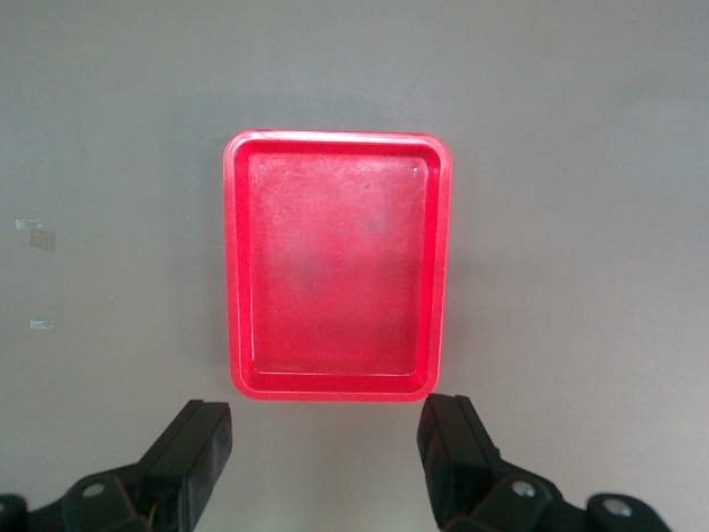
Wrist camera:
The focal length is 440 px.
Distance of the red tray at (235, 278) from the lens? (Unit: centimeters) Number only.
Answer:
52.3
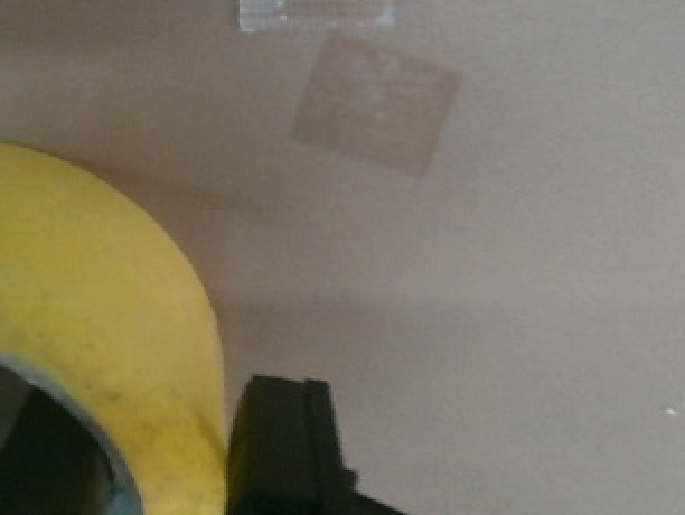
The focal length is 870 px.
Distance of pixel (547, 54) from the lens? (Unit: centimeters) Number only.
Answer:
17.7
